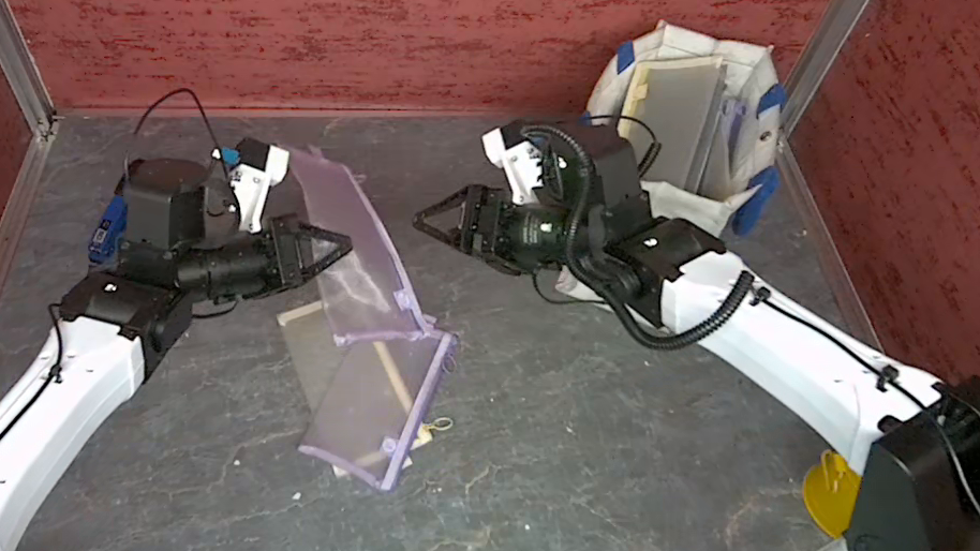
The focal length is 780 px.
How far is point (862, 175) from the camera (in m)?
1.084
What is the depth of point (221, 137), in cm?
120.7
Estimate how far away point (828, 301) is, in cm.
102.7
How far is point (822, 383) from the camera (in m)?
0.491
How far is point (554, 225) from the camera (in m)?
0.718
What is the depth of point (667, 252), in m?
0.614
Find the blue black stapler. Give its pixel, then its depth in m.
(110, 232), 1.046 m
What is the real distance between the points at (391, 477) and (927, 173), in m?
0.748
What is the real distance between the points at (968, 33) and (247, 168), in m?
0.830
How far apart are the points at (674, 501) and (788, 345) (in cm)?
42.6
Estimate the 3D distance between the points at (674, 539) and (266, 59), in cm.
82.9
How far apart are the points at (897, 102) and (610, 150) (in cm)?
61.6
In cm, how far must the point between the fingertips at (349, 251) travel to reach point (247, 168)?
13.2
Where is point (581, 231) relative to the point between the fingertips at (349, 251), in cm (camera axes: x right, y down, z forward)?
20.1, -2.6, -11.3
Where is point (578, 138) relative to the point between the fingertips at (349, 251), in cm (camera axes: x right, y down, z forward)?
19.0, -10.2, -14.3
